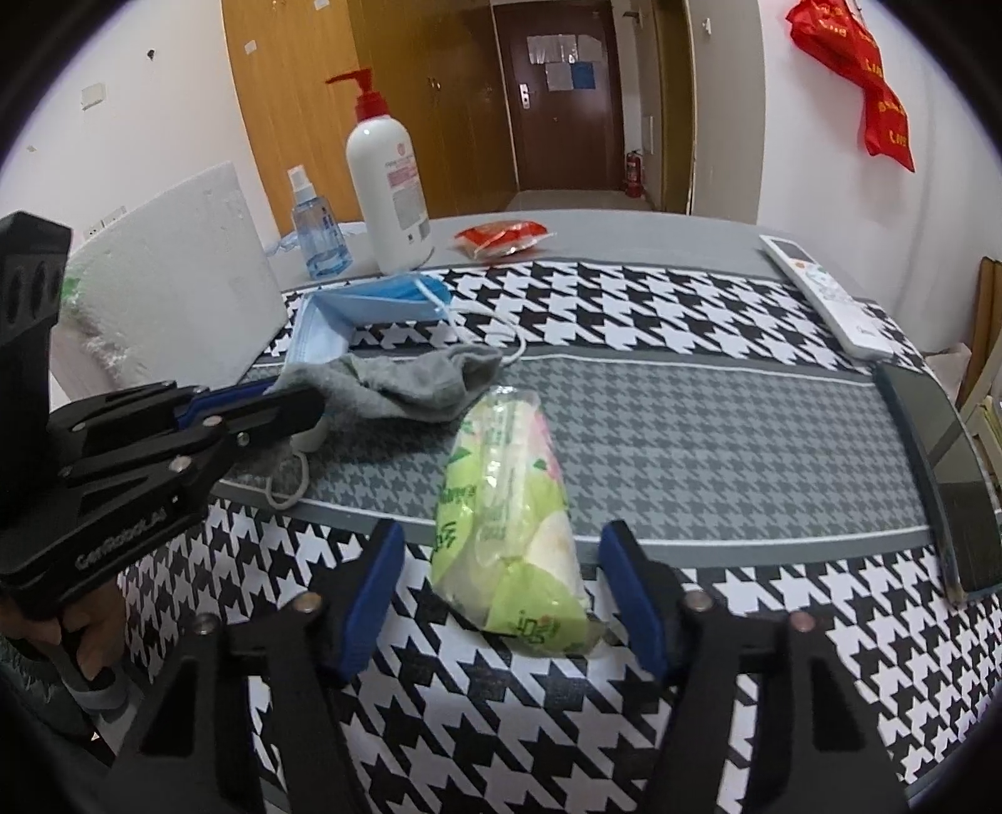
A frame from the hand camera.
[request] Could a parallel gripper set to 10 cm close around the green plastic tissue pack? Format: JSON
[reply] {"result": true}
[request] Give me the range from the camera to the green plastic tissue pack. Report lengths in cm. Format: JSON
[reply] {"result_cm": 9.6}
